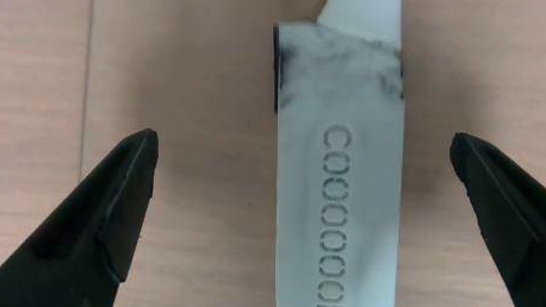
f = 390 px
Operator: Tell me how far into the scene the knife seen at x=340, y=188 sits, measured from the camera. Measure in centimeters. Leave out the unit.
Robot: 12.4
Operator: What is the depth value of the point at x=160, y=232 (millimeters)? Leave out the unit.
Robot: 149
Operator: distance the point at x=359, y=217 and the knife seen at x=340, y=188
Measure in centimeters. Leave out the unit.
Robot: 1.1
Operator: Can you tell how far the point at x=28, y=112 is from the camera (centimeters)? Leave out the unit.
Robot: 14.8
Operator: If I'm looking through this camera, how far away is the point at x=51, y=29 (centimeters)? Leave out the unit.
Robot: 14.4
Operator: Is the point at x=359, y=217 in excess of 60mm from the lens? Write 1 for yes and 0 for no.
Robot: 1
